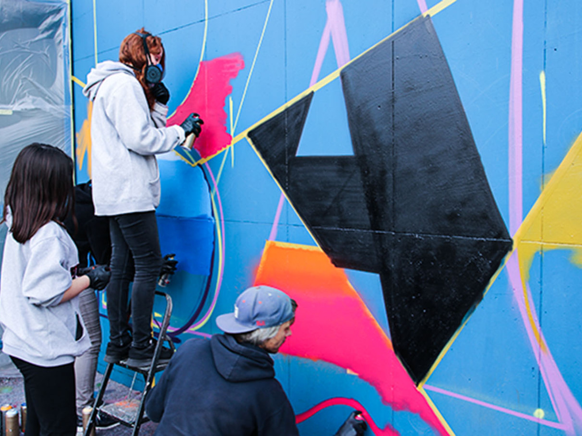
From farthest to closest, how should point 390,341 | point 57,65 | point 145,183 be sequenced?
point 57,65 → point 145,183 → point 390,341

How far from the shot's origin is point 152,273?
303 cm

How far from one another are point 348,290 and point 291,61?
1.31 m

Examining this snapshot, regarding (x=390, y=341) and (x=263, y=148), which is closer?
(x=390, y=341)

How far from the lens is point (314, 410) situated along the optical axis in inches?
114

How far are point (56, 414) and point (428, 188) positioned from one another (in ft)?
6.53

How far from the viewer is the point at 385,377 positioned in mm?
2549

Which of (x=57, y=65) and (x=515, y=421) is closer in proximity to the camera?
(x=515, y=421)

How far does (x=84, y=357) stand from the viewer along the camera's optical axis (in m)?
3.62

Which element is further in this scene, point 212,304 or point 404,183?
point 212,304

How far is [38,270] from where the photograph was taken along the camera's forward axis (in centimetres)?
227

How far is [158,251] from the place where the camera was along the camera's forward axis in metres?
3.10

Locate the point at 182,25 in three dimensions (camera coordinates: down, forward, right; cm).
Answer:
(-134, 359, -75)

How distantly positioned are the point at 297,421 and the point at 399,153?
1644 millimetres

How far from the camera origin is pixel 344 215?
8.84 feet

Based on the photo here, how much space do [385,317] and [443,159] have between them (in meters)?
0.82

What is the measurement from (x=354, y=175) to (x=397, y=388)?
42.0 inches

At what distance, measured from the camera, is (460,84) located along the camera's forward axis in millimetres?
2231

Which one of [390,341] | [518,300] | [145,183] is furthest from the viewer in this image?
[145,183]

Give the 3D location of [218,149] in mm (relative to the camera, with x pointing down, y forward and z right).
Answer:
(-454, 3409, -480)

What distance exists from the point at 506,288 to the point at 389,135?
0.87m

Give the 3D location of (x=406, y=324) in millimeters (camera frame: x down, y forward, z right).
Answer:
(508, 2468, 553)

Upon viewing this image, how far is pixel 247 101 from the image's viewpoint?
3179mm
